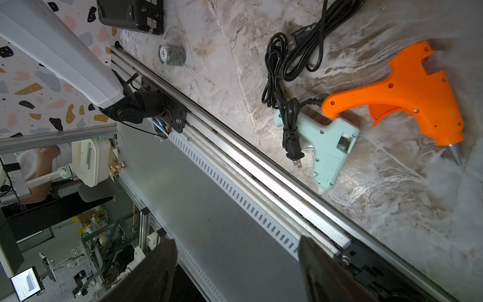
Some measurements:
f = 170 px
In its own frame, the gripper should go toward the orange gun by 181 mm to the right and 60 mm up.
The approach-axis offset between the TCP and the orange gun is 121 mm.
